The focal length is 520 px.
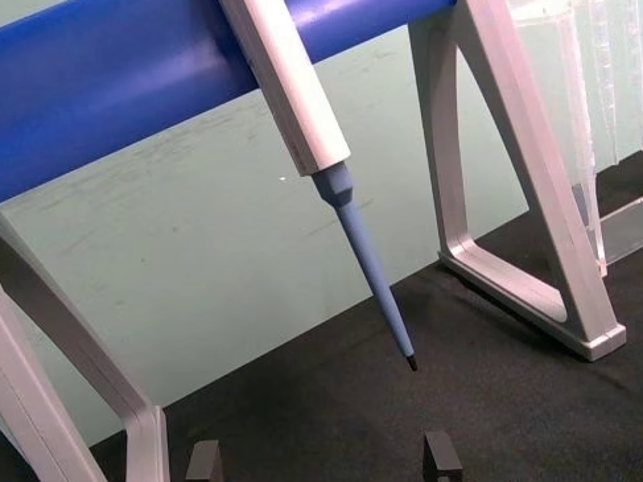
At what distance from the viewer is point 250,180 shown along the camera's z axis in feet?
2.305

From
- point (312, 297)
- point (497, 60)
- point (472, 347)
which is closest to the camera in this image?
point (497, 60)

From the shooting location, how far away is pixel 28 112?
224 millimetres

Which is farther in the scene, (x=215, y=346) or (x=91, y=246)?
(x=215, y=346)

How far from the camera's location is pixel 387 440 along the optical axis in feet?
0.997

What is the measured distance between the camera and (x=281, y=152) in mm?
707

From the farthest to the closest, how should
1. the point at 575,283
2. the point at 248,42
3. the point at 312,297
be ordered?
the point at 312,297 > the point at 575,283 > the point at 248,42

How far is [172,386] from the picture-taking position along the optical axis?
76.1 centimetres

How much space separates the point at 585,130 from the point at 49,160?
31.1 cm

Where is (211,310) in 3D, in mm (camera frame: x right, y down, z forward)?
(-159, 101, 746)

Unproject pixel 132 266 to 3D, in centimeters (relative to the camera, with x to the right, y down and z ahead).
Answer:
(-25.0, 3.3, 67.9)

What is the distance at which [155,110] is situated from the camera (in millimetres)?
236

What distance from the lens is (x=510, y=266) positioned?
0.386m

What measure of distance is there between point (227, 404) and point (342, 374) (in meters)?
0.092

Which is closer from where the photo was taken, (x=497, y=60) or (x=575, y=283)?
(x=497, y=60)

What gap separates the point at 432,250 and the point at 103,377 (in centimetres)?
60.3

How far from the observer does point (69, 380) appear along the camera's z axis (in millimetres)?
682

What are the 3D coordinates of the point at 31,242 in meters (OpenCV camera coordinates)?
(-0.355, 0.002, 0.619)

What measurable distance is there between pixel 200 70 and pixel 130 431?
0.281 m

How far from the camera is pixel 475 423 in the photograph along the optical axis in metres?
0.293

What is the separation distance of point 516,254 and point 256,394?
0.231m

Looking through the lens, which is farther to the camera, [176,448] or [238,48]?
[176,448]

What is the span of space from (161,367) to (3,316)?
0.548 m
